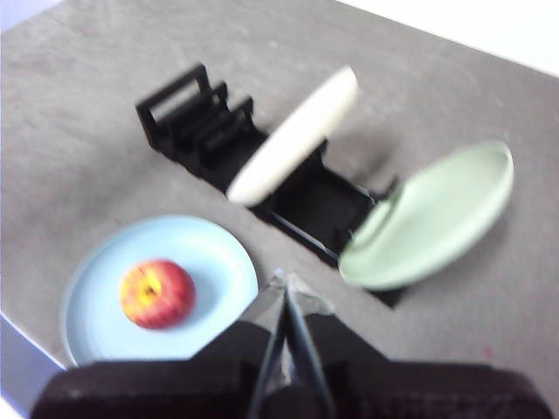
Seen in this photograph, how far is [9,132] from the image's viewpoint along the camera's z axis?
580 millimetres

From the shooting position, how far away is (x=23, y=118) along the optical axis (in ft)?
1.960

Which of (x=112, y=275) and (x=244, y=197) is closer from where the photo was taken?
(x=244, y=197)

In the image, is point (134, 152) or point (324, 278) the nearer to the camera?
point (324, 278)

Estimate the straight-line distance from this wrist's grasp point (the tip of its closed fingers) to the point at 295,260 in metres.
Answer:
0.342

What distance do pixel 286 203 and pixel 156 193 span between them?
173mm

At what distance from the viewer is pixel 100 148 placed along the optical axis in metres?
0.566

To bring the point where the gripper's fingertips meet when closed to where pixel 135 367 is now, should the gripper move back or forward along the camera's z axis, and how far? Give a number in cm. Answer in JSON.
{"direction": "back", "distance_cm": 7.7}

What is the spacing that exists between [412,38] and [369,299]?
0.528 m

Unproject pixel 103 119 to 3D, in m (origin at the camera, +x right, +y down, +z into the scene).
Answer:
(-0.277, -0.136, 0.600)

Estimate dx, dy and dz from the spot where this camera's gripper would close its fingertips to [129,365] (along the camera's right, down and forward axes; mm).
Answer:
(-22, -3, -77)

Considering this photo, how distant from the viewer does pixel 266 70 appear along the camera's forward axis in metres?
0.676

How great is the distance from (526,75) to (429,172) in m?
0.368

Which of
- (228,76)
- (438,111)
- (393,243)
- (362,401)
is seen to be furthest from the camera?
(228,76)

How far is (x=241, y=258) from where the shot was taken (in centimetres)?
45.6

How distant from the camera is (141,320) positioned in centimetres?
37.5

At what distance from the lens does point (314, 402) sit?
8.4cm

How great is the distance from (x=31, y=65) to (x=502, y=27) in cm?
80.6

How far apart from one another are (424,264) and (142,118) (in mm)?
396

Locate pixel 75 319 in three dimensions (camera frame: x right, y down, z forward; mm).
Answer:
(-219, 116, 411)

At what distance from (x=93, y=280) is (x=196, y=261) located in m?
0.111

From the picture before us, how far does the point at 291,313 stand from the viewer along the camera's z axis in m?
0.107

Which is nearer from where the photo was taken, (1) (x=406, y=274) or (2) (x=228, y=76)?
(1) (x=406, y=274)

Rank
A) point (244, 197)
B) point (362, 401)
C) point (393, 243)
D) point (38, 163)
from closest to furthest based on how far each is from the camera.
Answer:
1. point (362, 401)
2. point (244, 197)
3. point (393, 243)
4. point (38, 163)

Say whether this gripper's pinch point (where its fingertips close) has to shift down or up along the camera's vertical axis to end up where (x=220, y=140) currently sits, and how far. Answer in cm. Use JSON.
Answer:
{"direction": "up", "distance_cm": 11.9}

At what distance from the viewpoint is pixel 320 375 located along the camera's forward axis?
0.076 metres

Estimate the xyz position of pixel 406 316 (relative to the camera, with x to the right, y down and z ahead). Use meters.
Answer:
(0.133, 0.120, 0.436)
